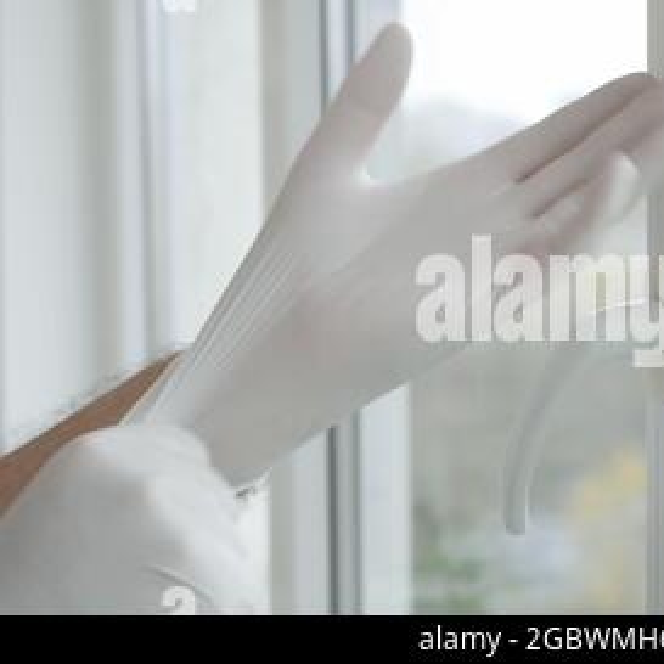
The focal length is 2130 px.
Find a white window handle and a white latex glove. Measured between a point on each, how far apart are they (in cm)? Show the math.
White window handle: at (575, 361), depth ≈ 79.2 cm
White latex glove: at (375, 246), depth ≈ 74.5 cm
Offset across the image ≈ 8.1 cm
Depth offset = 79.2 − 74.5 = 4.7 cm
Total distance = √(offset across the image² + depth offset²) = √(8.1² + 4.7²) = 9.4 cm
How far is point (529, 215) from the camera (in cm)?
72.7
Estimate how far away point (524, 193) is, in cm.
72.9
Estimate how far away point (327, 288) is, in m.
0.746
